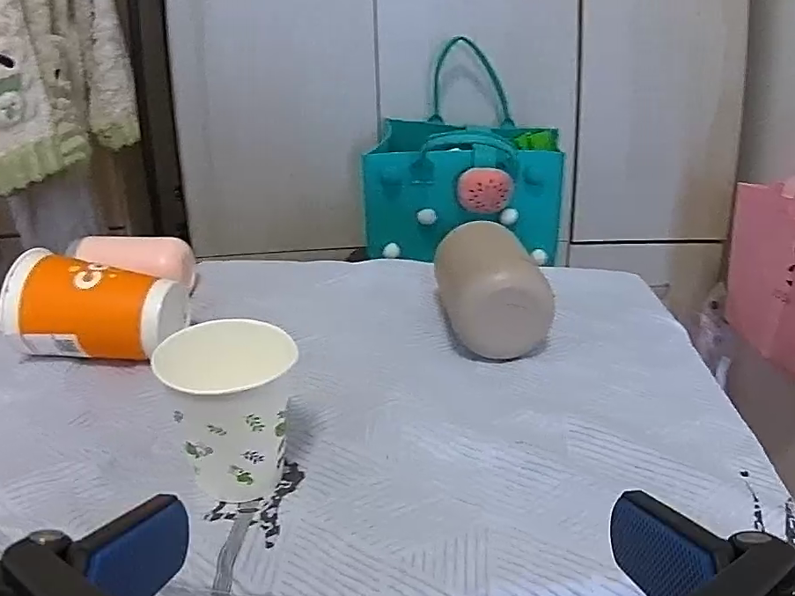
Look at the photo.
where is the orange cup at pixel x=90, y=307 relative to the teal bag at pixel x=464, y=193 in camera left/right, up/down, forward/back terms? Use mm.

left 315, down 191 and back 463

To get to the brown cup at pixel x=495, y=303, which way along the depth axis does the teal bag at pixel x=464, y=193 move, closer to the camera or farther from it?

closer

Looking from the brown cup at pixel x=495, y=303 in the image, is the teal bag at pixel x=464, y=193 up or down?

up

If the orange cup at pixel x=90, y=307 were picked up and set down at the brown cup at pixel x=495, y=303, which way would it have moved across the image: left or right?

right

Is the 30mm opening of the gripper wide enough for the brown cup at pixel x=495, y=303? Yes or no?

no

